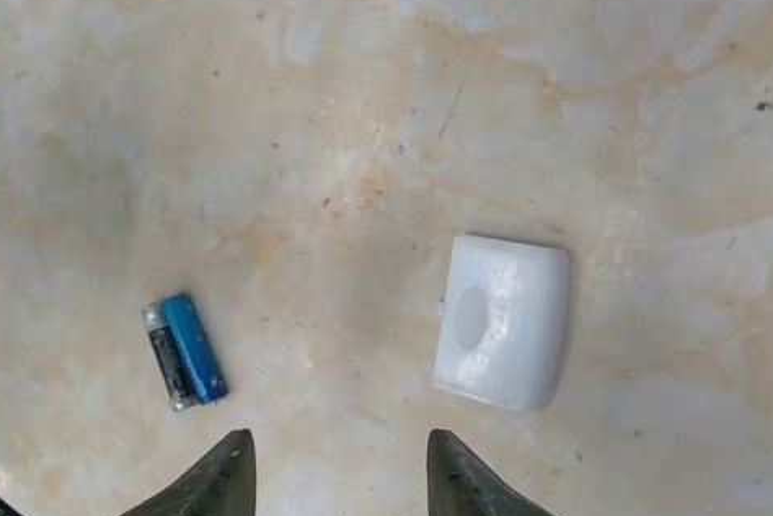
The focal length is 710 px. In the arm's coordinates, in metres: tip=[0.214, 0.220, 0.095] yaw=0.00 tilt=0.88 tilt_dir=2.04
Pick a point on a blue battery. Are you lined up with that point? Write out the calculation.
Blue battery: pixel (175, 307)
Going straight down, the gripper lands at: (467, 389)
Offset right in the image ≈ -0.115 m
Offset up in the image ≈ 0.022 m
Image right, in the arm's axes = (cos(yaw), sin(yaw)) = (cos(0.00), sin(0.00)) = (1.000, 0.000)
Image up, in the arm's axes = (-sin(yaw), cos(yaw)) = (0.000, 1.000)
Move = offset right * image right + offset up * image up = -0.115 * (1.000, 0.000) + 0.022 * (0.000, 1.000) = (-0.115, 0.022) m
New position = tip + move = (0.214, 0.220) + (-0.115, 0.022) = (0.099, 0.242) m
Length of the move = sqrt((-0.115)^2 + 0.022^2) = 0.117 m
Lined up (within 0.02 m)? 0.117 >= 0.02, so no
